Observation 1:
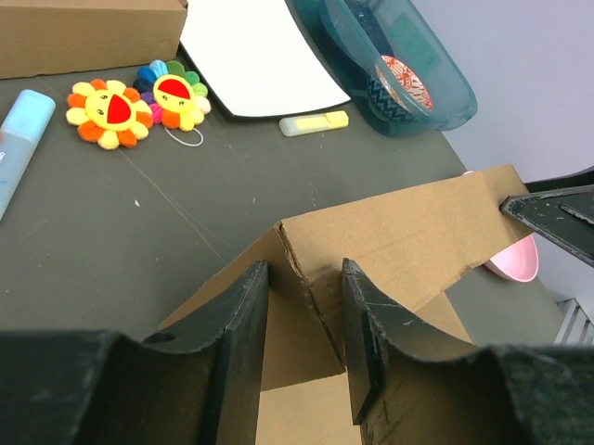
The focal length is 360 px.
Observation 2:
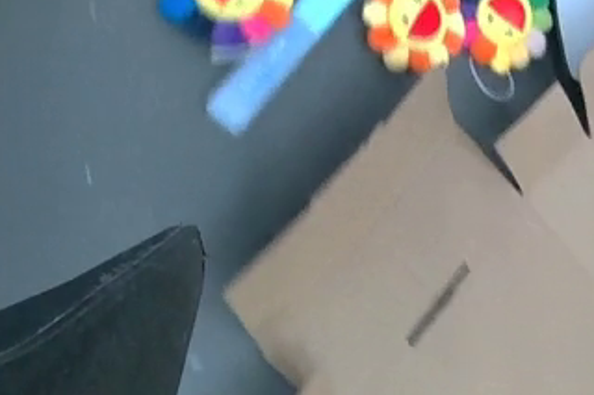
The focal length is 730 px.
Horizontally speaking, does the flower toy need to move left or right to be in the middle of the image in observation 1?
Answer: right
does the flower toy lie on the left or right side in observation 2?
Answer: right
